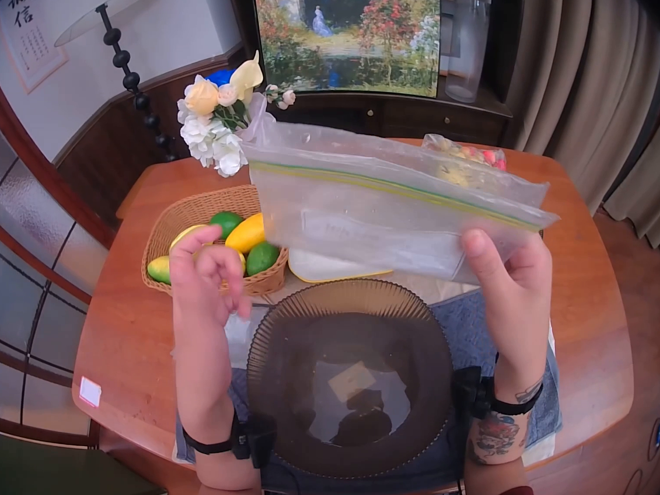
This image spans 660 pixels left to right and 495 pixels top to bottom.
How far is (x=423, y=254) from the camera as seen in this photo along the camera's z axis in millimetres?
176

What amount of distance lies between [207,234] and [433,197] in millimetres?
164

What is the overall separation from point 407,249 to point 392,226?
2.6 cm

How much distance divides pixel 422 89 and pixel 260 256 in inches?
28.90

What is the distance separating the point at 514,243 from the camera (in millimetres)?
143

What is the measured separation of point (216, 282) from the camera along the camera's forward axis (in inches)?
8.64

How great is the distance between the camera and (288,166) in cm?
14.1

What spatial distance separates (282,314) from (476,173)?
308 mm

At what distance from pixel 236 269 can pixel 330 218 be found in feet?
0.30

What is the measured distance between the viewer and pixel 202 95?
32.6 centimetres

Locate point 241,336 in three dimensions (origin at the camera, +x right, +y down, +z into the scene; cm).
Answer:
(-14.1, 14.1, 39.3)

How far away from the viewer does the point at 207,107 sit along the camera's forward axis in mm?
343

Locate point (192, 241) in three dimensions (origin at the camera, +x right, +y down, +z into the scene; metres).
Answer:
(-0.108, -0.006, 0.191)

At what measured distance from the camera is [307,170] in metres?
0.14

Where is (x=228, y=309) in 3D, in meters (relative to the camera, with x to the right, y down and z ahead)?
(-0.091, 0.055, 0.224)

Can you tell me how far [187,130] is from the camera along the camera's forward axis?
38.8 centimetres

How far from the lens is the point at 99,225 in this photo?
97.4 centimetres
